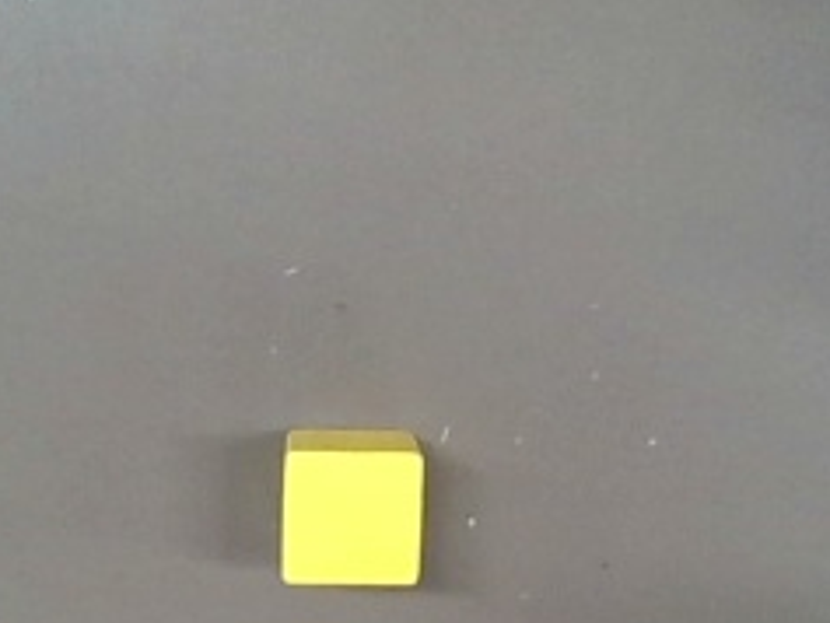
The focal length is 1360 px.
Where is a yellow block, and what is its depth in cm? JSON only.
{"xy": [351, 477], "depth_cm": 48.2}
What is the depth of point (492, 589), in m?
0.541
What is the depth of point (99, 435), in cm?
53.2
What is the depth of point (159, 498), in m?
0.536
